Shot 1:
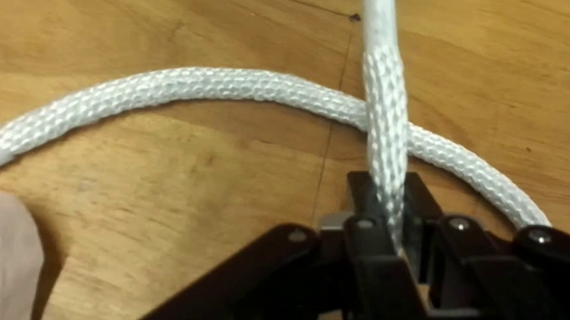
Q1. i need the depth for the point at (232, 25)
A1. About 226 mm

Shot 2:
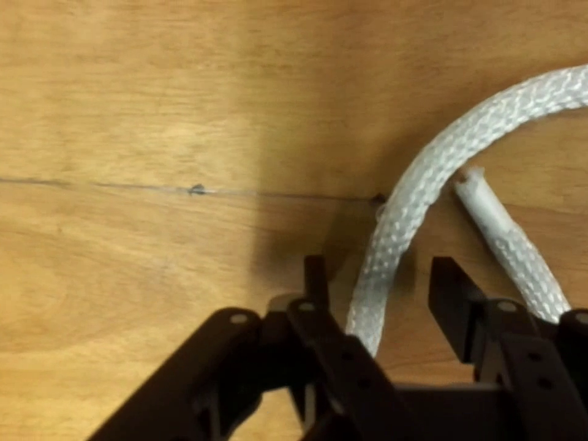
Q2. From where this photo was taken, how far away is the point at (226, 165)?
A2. About 169 mm

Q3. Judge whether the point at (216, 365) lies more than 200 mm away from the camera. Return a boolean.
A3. False

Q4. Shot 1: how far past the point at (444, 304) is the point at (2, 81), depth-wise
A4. About 79 mm

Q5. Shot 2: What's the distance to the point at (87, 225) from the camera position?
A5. About 176 mm

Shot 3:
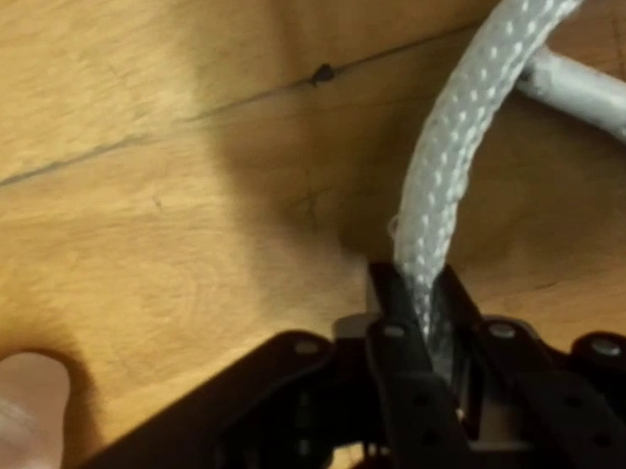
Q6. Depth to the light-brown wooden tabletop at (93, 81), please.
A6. About 156 mm

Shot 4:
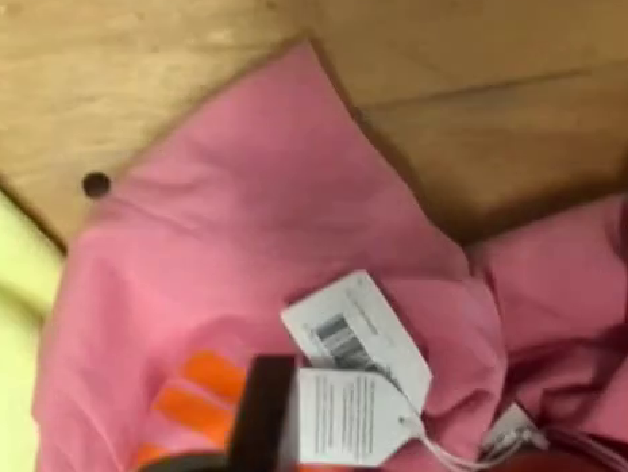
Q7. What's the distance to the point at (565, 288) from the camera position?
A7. About 331 mm

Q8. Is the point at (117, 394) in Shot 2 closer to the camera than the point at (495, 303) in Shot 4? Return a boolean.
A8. True

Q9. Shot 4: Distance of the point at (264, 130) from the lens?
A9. About 330 mm

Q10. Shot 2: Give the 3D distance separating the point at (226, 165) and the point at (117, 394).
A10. About 112 mm

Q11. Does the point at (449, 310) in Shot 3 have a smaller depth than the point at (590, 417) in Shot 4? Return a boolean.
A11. True

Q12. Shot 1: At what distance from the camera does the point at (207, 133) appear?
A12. About 213 mm

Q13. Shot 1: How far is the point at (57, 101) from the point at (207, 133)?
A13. About 62 mm

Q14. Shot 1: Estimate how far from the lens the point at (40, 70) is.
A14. About 209 mm

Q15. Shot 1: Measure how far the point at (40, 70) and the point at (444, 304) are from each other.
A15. About 186 mm

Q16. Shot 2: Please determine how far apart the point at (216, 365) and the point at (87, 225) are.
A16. About 103 mm

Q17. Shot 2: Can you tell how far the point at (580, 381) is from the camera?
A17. About 115 mm

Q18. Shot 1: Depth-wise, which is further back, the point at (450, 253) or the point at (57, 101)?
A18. The point at (57, 101)

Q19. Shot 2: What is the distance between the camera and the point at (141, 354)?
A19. About 190 mm

